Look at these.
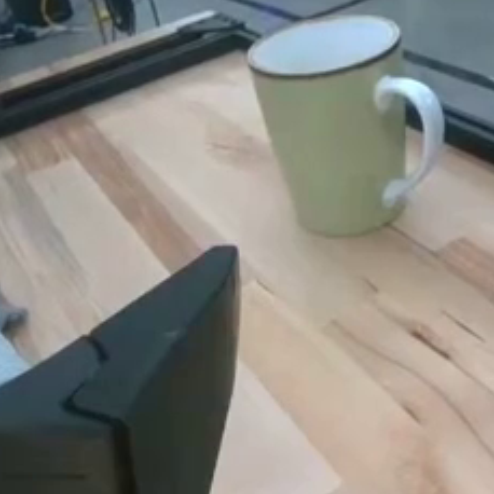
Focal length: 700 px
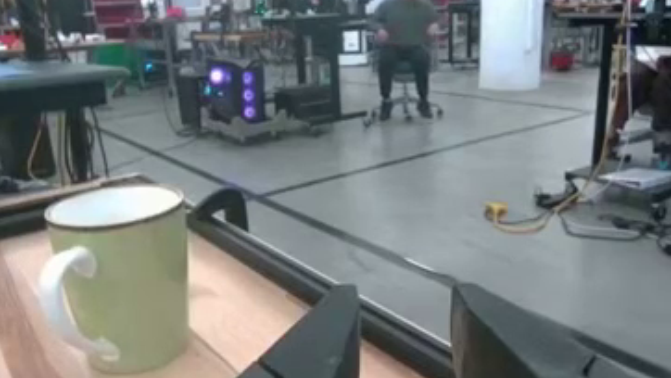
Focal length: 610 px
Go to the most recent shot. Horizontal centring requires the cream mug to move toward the right.
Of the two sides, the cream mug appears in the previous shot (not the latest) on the right.
